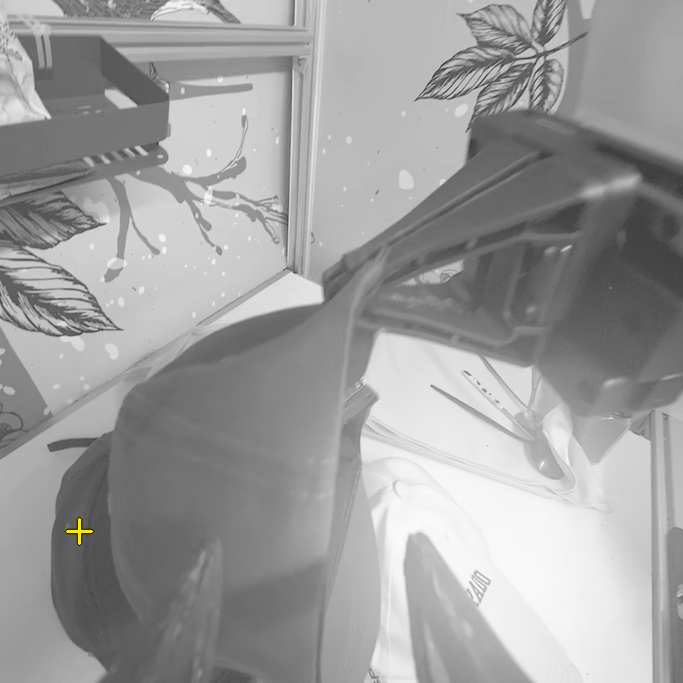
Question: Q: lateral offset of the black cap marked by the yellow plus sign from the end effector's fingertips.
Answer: 0.193 m left

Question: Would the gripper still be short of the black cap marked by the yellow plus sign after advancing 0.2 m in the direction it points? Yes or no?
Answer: no

